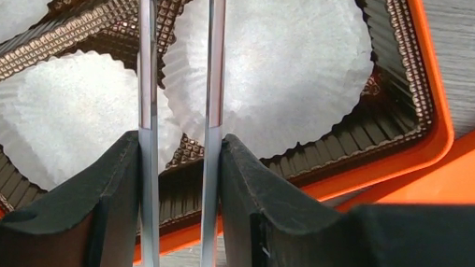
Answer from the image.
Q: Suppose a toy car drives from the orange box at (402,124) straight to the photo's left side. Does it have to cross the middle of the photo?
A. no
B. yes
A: B.
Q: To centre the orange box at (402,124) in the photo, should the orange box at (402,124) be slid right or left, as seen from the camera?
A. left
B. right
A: A.
